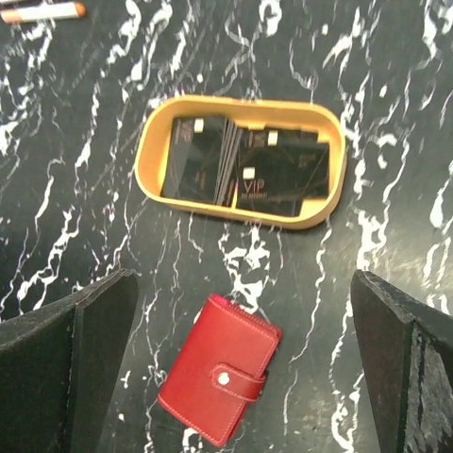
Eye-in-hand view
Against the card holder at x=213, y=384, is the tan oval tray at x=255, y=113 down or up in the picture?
up
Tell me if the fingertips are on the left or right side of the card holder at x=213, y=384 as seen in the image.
right
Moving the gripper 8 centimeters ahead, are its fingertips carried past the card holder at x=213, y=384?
yes
